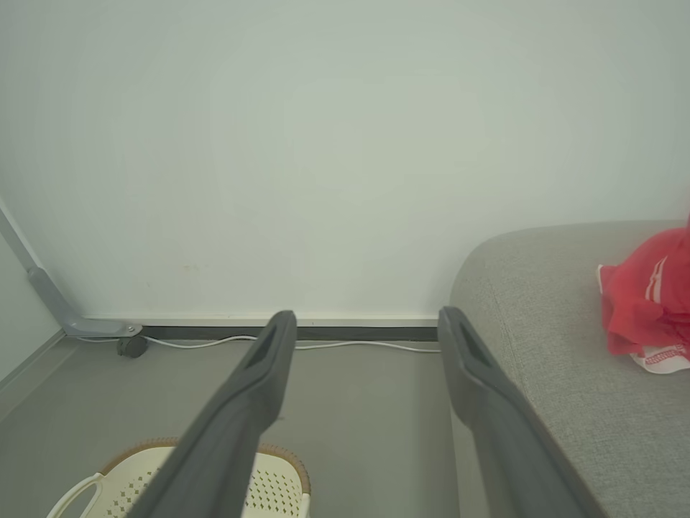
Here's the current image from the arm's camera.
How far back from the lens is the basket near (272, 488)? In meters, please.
0.495 m.
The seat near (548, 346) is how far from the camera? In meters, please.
0.297 m.
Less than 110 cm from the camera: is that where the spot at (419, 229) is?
Yes.
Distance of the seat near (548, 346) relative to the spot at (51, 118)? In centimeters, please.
91.7 cm.
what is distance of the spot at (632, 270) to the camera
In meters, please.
0.269 m.
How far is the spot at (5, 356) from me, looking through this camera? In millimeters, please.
799 mm.
